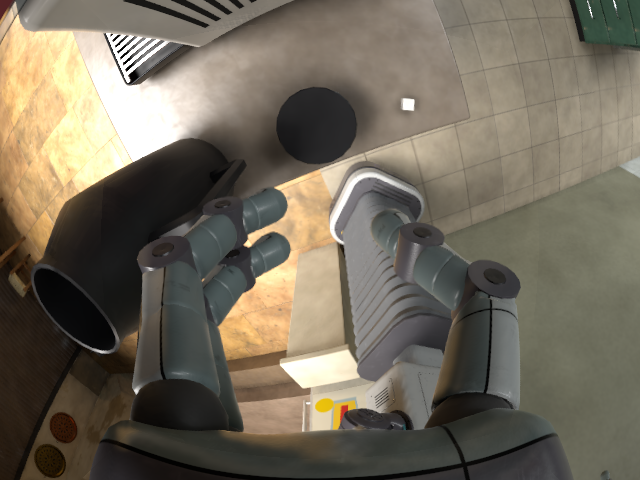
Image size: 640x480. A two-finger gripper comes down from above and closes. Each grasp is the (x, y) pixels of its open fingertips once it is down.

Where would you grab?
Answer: [[392, 103], [420, 105]]

